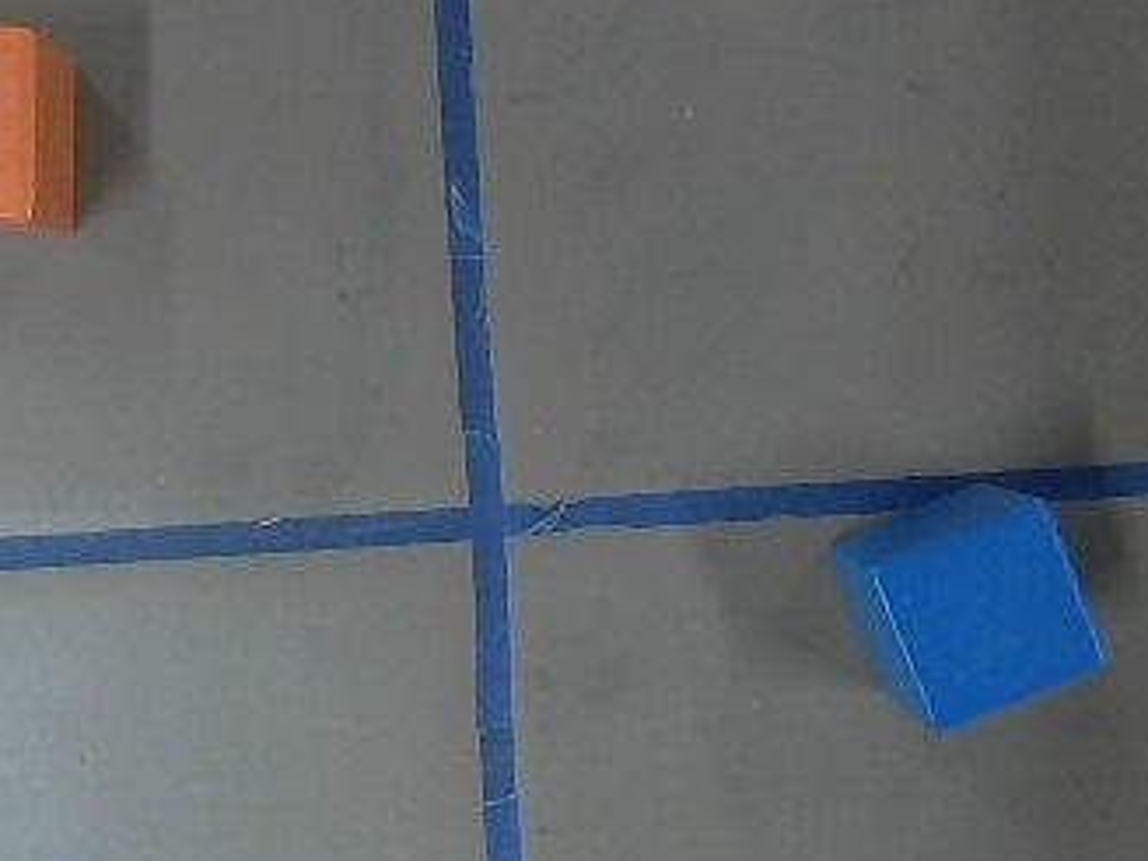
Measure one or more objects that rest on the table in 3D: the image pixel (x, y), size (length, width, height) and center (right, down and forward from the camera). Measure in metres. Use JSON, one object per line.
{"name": "blue cube", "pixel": [967, 607], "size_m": [0.054, 0.053, 0.053], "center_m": [0.102, 0.046, 0.463]}

